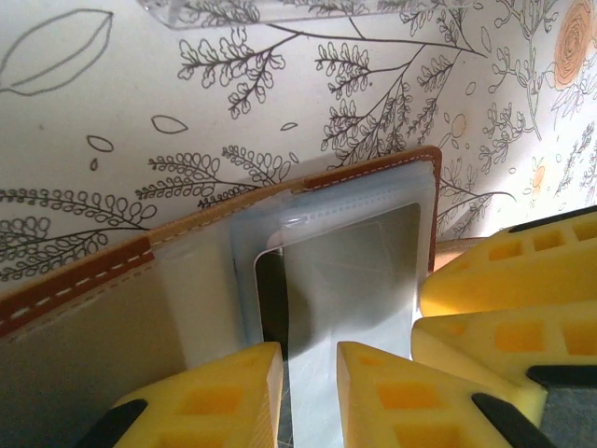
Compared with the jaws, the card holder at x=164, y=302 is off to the left.
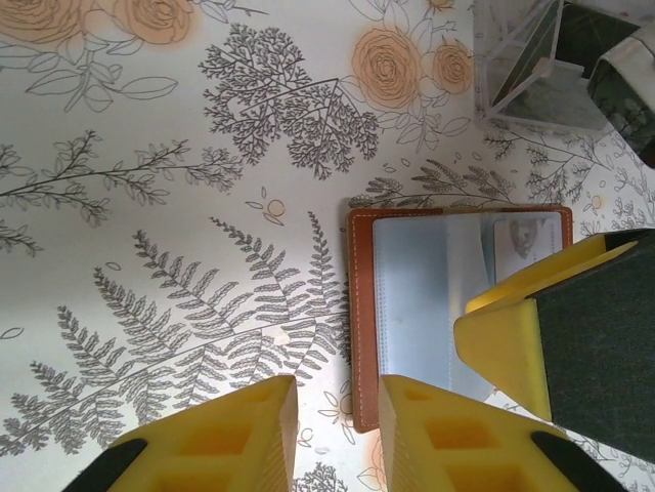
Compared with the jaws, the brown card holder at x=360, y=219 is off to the right.
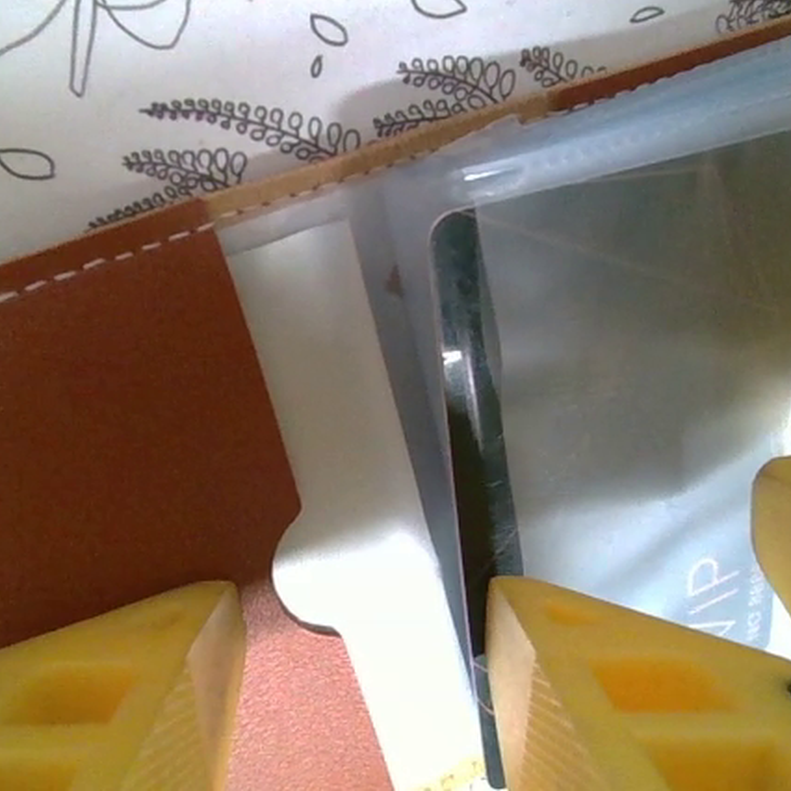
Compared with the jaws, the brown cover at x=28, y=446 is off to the left.
